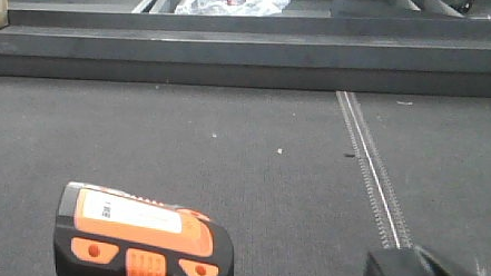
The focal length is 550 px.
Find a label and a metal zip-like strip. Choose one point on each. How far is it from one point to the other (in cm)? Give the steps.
Label: pixel (100, 206), depth ≈ 30.0 cm
Metal zip-like strip: pixel (394, 235), depth ≈ 56.4 cm
Gap across the image ≈ 27.1 cm
Depth gap = 56.4 − 30.0 = 26.4 cm
Straight-line distance = √(gap across the image² + depth gap²) = √(27.1² + 26.4²) = 37.8 cm
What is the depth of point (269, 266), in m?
0.525
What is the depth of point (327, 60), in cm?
86.6
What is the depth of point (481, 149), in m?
0.712
